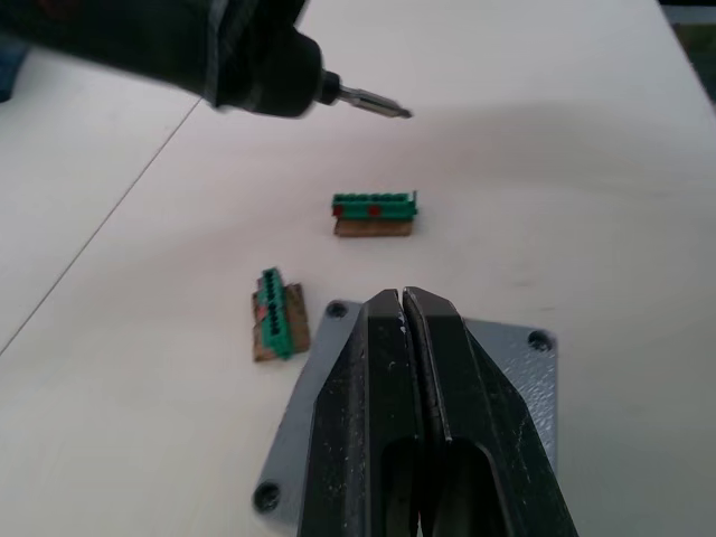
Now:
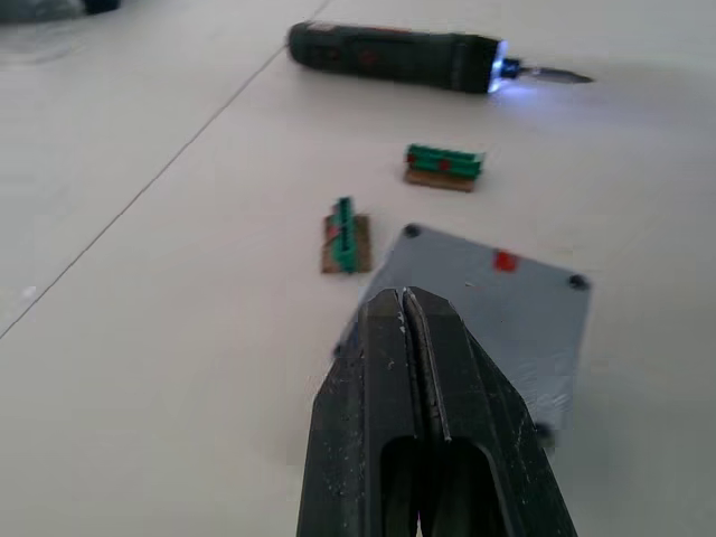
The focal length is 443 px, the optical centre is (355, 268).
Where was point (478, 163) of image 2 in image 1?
[412, 203]
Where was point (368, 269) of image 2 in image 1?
[307, 346]
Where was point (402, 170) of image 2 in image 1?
[330, 225]
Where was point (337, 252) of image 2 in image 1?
[267, 336]
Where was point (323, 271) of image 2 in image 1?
[256, 359]
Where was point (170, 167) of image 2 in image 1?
[73, 265]
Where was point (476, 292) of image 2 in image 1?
hidden
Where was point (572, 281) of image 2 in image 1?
[533, 338]
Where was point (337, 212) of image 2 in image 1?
[263, 287]
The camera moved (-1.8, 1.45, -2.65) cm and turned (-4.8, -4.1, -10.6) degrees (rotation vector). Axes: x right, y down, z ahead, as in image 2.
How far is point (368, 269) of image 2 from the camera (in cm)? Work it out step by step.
In image 1: (307, 346)
Lens distortion: small
Corrected for the turn = (307, 346) rotated by (4.8, 4.1, 10.6) degrees = (329, 301)
Shift in x = 329 − 368 = -39 px
Pixels from centre = 329 − 355 = -26 px
Depth = (focal length × move right − pixels from centre × move ahead) ÷ shift = (443 × (-1.8) − (-26) × (-2.65)) ÷ (-39) = (-797.4 − 68.9) ÷ (-39) = -866.3 ÷ (-39) = 22.2 cm
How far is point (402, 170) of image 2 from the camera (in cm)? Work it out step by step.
In image 1: (330, 225)
Lens distortion: small
Corrected for the turn = (330, 225) rotated by (4.8, 4.1, 10.6) degrees = (373, 186)
Shift in x = 373 − 402 = -29 px
Pixels from centre = 373 − 355 = 18 px
Depth = (focal length × move right − pixels from centre × move ahead) ÷ shift = (443 × (-1.8) − 18 × (-2.65)) ÷ (-29) = (-797.4 − (-47.7)) ÷ (-29) = -749.7 ÷ (-29) = 25.9 cm
